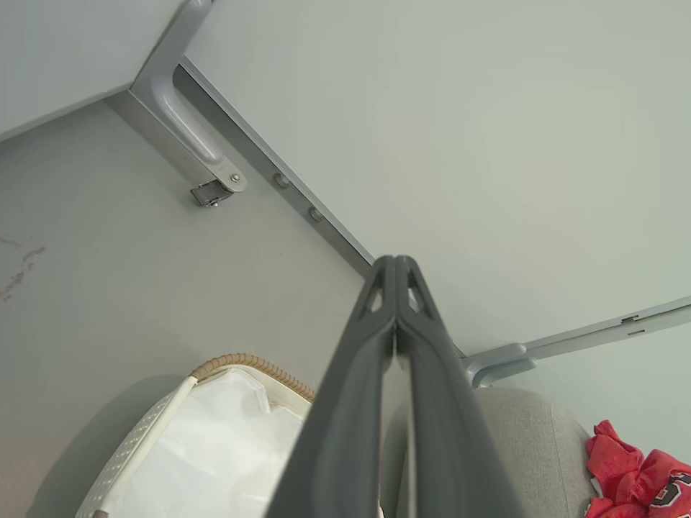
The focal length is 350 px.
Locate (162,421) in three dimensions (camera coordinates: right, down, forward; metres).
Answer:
(-0.155, 0.139, 0.314)

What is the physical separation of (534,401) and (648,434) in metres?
0.788

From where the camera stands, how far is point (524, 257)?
2.234 feet

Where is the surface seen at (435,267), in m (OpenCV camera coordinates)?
(0.203, 0.018, 0.761)

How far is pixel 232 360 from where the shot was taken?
0.391 m

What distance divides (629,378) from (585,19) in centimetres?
87.8

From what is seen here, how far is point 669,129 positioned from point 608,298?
0.376m

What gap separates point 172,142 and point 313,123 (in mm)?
236

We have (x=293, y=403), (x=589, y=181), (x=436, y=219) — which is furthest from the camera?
(x=436, y=219)

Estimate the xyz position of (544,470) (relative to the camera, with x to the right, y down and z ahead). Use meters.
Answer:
(0.291, 0.312, 0.482)

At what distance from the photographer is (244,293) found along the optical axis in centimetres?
61.4

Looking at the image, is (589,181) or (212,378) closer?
(212,378)

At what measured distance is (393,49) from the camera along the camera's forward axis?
50.4 centimetres

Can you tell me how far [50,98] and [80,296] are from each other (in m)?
0.226

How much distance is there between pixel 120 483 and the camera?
28.1cm

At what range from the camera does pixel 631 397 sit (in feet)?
2.874

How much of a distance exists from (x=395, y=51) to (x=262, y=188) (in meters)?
0.376

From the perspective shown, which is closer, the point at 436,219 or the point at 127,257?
the point at 127,257

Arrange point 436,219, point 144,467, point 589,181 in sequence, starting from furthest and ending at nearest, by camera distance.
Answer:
point 436,219, point 589,181, point 144,467

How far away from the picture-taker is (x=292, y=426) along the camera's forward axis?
1.552ft

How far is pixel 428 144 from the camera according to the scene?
0.584 metres

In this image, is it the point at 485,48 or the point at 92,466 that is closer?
the point at 92,466

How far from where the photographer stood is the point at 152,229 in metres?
0.544
